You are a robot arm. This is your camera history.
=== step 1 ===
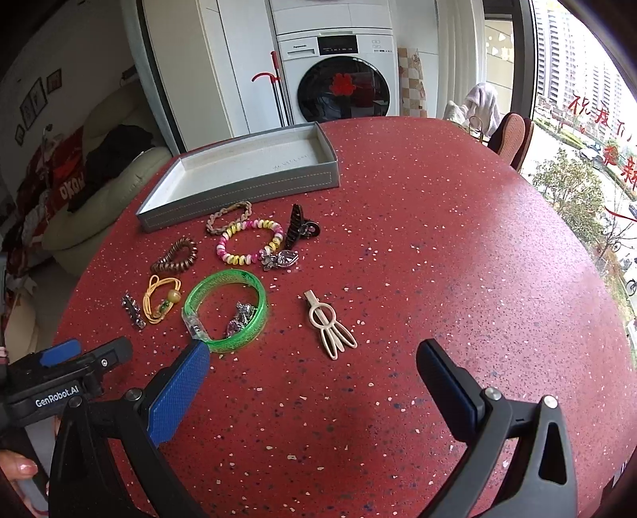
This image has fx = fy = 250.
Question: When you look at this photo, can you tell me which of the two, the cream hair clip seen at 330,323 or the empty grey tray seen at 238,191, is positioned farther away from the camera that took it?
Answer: empty grey tray

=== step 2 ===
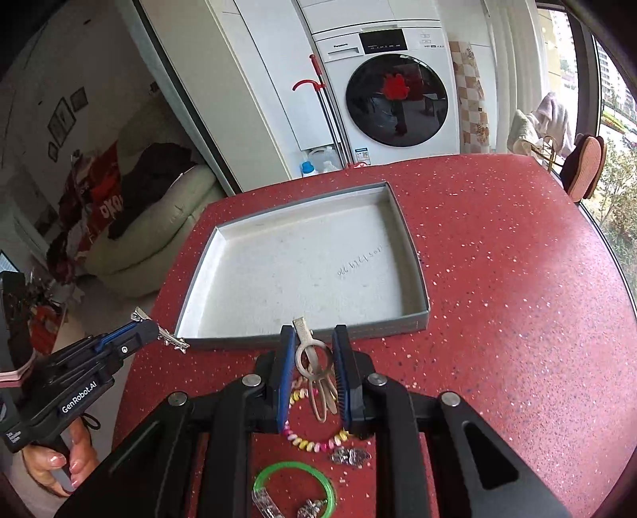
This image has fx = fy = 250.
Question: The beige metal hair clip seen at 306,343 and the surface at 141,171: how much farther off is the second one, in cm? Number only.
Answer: 86.6

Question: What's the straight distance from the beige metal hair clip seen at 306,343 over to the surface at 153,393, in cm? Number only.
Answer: 30.6

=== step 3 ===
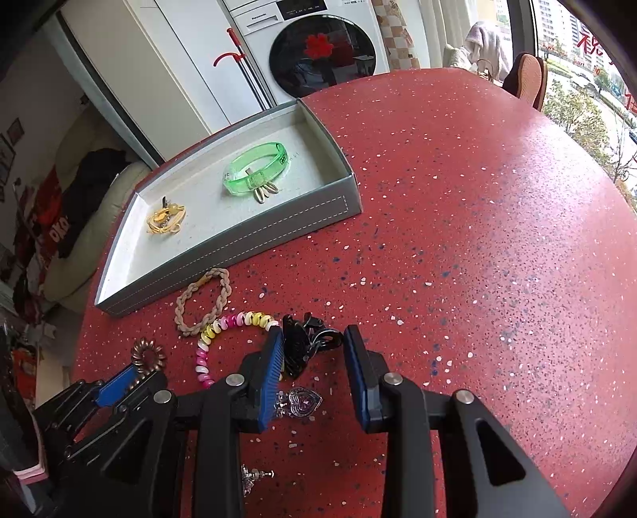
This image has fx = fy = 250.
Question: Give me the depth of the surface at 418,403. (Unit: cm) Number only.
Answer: 6.1

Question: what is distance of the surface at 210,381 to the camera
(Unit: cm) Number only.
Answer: 14.0

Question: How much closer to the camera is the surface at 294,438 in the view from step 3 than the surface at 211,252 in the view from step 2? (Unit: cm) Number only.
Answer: 25.8

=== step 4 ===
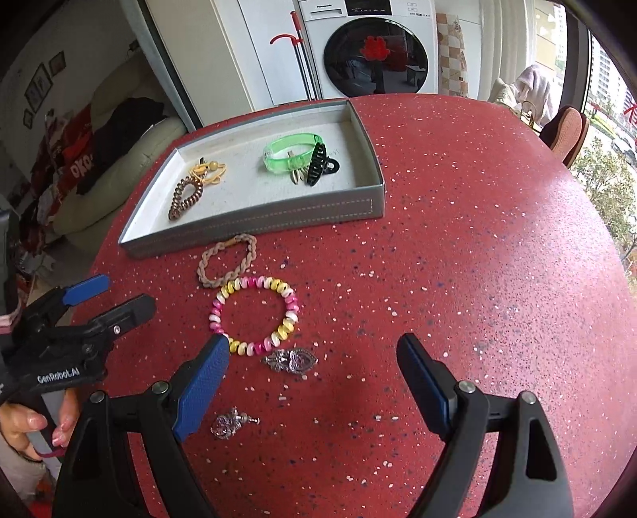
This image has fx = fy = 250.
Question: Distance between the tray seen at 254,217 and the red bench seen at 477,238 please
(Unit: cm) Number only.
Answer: 19.0

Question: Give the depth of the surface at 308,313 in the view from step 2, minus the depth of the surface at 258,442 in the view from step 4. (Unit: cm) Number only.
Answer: 13.8

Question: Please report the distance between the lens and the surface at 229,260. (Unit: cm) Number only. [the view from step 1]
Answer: 22.7

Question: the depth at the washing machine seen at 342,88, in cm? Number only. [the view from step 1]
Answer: 100.6

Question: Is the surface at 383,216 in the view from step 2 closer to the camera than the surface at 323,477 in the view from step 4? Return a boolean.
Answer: false

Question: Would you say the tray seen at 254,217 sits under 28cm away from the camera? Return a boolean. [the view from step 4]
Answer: true

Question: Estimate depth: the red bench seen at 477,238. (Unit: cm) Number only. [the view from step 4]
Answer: 17.1

